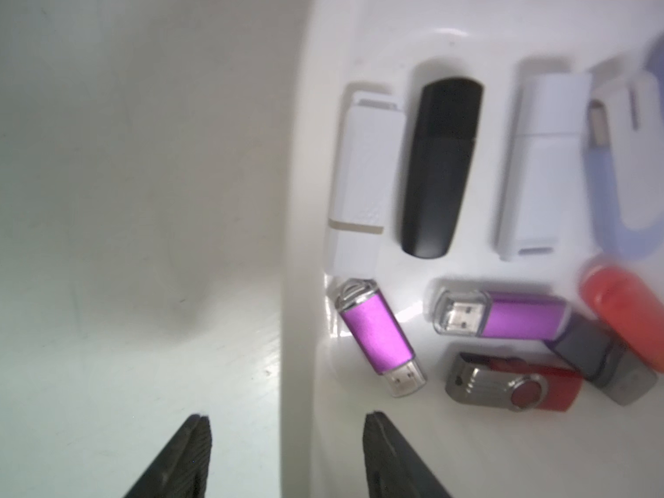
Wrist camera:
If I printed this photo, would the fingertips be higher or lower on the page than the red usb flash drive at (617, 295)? Lower
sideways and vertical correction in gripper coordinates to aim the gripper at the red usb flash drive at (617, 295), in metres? Right by 0.120m, up by 0.029m
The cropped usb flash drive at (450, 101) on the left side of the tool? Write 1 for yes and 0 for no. 0
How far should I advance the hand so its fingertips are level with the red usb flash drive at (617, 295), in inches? 1.1in
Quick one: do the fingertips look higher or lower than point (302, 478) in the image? Higher
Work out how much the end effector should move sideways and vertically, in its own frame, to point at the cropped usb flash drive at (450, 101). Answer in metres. Right by 0.048m, up by 0.088m
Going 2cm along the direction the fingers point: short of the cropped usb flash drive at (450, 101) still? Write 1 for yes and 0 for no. 1
